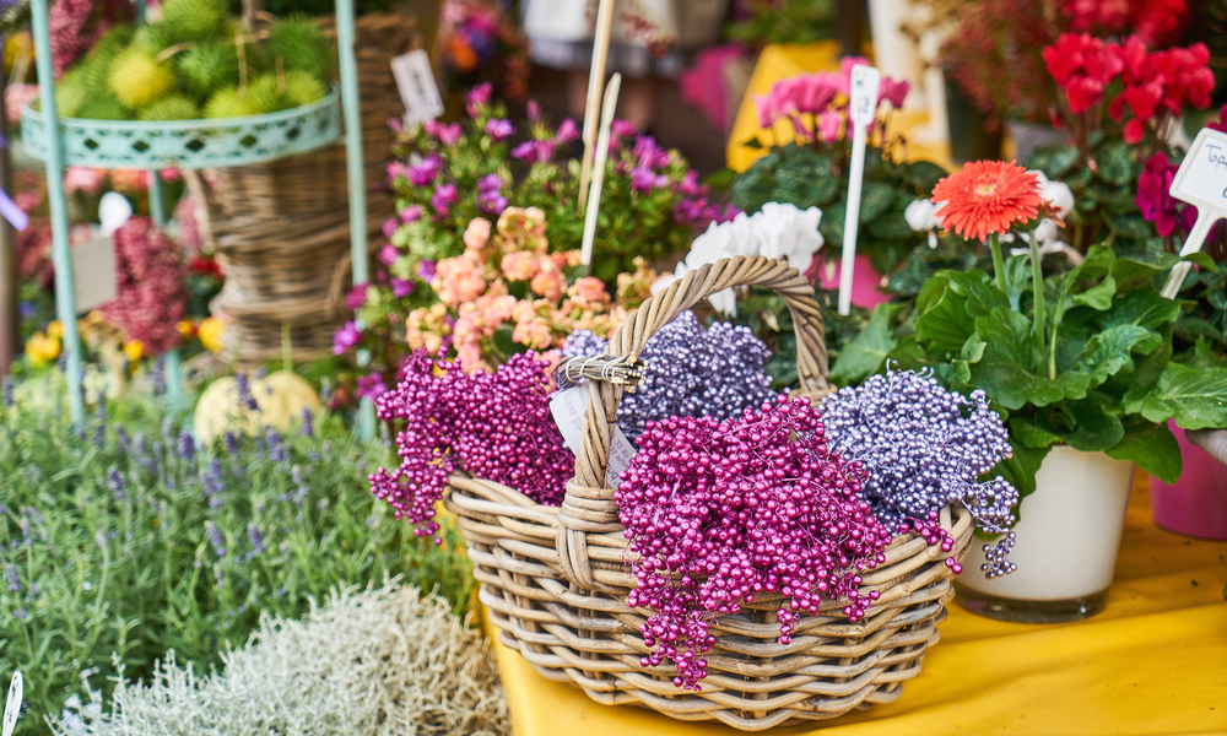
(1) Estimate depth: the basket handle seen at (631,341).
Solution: Estimated at 88.6 centimeters.
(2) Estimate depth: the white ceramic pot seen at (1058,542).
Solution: Estimated at 101.5 centimeters.
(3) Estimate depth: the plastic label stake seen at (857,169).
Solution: Estimated at 112.5 centimeters.
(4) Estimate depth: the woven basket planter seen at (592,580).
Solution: Estimated at 88.0 centimeters.
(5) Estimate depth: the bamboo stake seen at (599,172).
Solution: Estimated at 123.2 centimeters.
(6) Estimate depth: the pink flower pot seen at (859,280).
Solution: Estimated at 175.0 centimeters.
